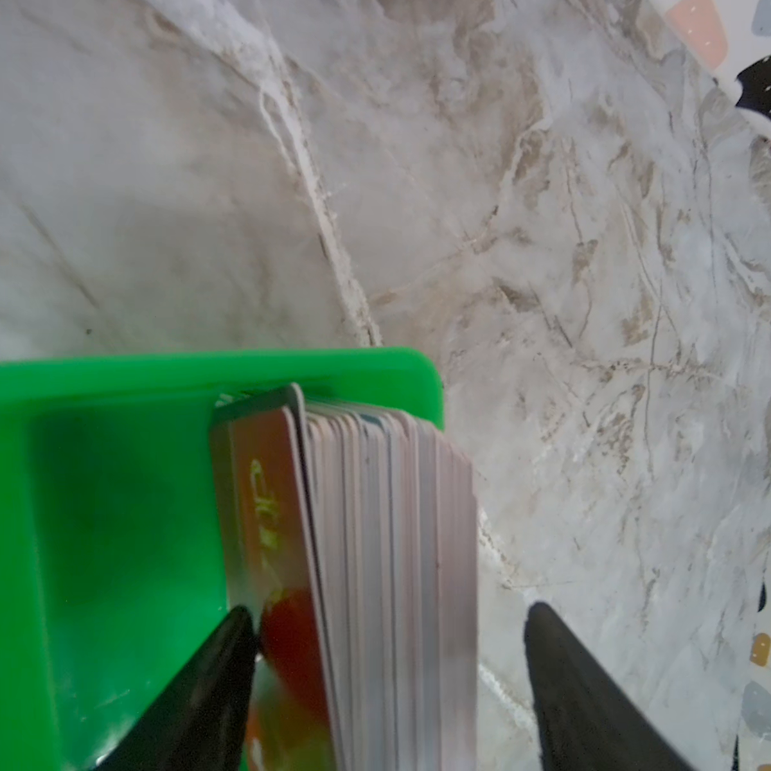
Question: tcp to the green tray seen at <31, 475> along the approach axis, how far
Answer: 1.2 cm

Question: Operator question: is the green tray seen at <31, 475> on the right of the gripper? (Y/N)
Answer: N

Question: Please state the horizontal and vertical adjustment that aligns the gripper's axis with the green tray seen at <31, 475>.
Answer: left: 7.9 cm, then up: 2.9 cm

